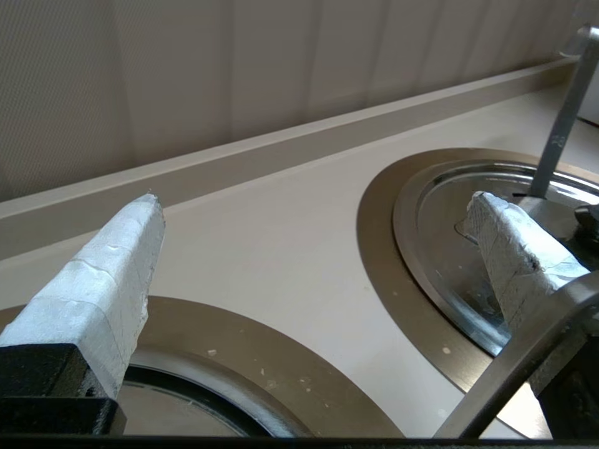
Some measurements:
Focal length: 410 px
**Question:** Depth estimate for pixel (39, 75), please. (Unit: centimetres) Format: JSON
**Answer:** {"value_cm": 21.4}

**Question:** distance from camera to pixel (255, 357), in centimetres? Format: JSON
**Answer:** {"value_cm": 19.8}

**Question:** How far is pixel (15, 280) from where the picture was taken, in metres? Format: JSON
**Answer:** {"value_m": 0.218}

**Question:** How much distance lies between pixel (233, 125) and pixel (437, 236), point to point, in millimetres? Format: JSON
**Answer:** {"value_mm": 172}

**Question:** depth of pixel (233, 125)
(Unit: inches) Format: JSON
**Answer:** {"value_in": 12.2}

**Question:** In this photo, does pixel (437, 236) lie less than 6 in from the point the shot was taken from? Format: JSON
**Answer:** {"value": false}

